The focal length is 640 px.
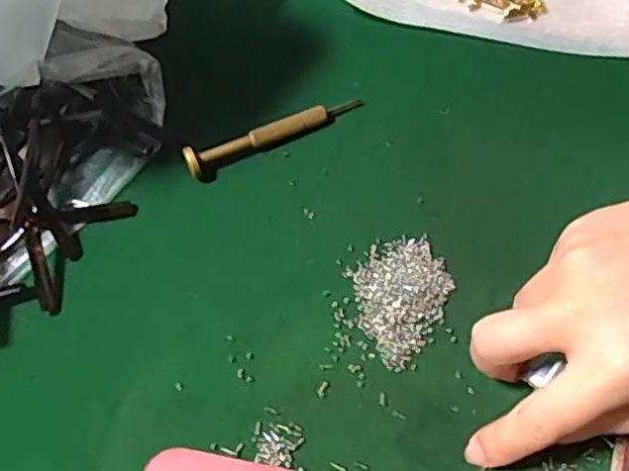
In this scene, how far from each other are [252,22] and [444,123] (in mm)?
120

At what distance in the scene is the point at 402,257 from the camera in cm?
29.6

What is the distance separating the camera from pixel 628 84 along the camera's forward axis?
334mm

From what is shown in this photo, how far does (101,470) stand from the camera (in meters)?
0.266

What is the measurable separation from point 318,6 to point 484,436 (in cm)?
24.4

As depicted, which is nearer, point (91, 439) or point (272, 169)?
point (91, 439)

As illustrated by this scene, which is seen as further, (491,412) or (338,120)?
(338,120)

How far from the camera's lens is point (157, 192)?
31.6 cm

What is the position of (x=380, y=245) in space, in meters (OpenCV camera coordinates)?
(0.031, 0.005, 0.300)

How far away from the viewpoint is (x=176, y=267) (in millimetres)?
302

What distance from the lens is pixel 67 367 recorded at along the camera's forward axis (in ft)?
0.933

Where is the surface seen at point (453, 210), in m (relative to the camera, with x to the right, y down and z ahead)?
(0.067, -0.012, 0.307)

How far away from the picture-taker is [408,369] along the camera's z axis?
0.277 m

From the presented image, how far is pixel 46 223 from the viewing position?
30.1cm

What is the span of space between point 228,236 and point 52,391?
0.103 meters

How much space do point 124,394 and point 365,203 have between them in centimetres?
14.1

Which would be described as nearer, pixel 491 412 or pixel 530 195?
pixel 491 412

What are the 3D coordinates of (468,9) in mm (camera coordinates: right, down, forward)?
(85, -125, 353)

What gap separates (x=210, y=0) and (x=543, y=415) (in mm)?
267

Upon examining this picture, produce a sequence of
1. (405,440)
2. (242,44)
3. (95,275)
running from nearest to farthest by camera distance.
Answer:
1. (405,440)
2. (95,275)
3. (242,44)

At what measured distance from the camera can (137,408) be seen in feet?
0.906

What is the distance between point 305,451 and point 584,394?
112mm

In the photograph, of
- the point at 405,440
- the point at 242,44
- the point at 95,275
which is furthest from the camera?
the point at 242,44
